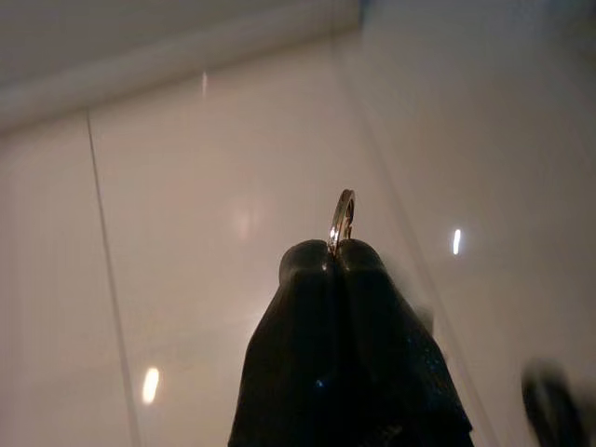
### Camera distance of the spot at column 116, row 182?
870 millimeters or so.

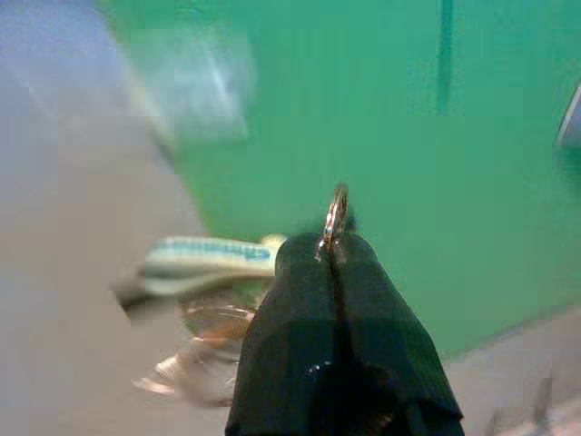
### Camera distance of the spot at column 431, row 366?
61 millimeters or so.

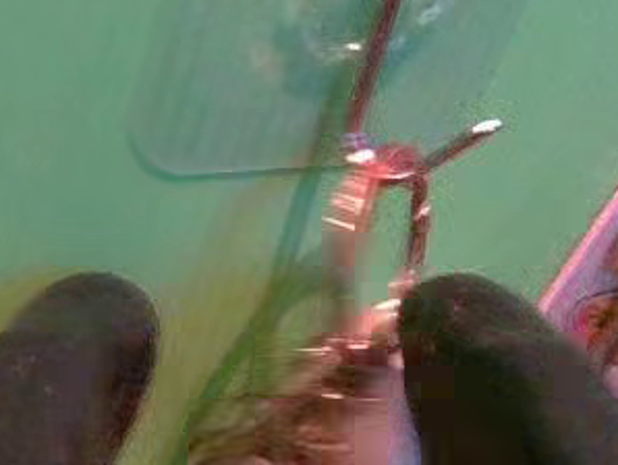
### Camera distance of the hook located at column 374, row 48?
116 millimeters or so.

